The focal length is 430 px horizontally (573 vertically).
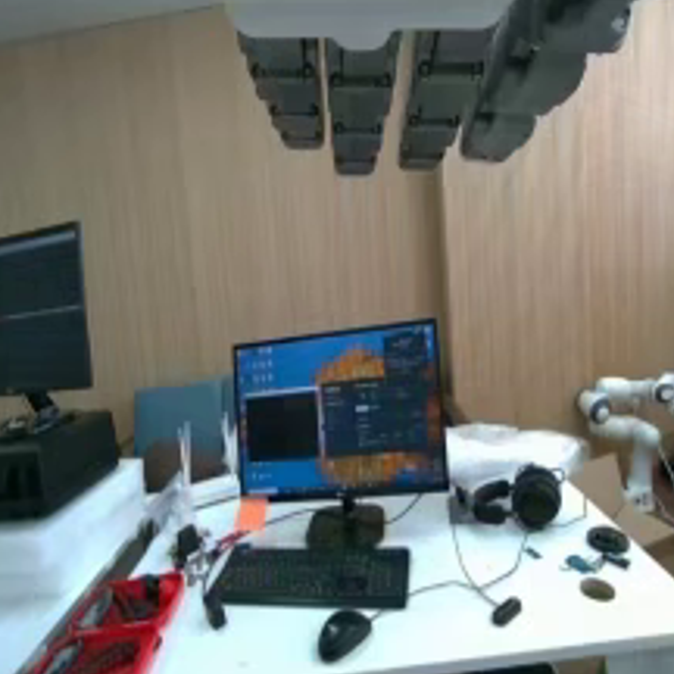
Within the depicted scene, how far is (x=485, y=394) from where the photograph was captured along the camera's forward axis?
2.57 metres

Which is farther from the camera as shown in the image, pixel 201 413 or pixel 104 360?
pixel 104 360

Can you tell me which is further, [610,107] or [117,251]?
[117,251]

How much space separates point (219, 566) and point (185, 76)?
233.3 centimetres

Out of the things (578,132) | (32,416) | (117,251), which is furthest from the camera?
(117,251)

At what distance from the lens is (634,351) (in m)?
2.60

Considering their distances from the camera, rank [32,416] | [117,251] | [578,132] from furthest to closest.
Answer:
[117,251] > [578,132] > [32,416]

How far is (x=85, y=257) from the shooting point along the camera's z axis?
276.9cm

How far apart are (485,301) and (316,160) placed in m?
1.23

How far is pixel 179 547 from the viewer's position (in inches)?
43.35

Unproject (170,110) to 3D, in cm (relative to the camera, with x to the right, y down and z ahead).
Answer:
(-103.6, -105.8, 263.7)

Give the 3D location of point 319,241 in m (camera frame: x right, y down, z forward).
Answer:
(-0.111, -0.460, 2.748)

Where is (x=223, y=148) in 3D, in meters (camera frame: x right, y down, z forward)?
(-0.718, -0.897, 2.686)

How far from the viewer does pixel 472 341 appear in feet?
8.36

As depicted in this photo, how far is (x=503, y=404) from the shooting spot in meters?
2.57

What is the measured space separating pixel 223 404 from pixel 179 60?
1.59 meters

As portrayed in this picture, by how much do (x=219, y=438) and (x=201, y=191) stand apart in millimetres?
1177

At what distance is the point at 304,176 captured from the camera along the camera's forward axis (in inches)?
106.95

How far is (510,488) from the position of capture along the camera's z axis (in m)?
1.13

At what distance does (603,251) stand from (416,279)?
1.11 m

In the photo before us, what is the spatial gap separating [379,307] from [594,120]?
1.51 m

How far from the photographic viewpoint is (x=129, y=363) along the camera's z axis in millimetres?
2833
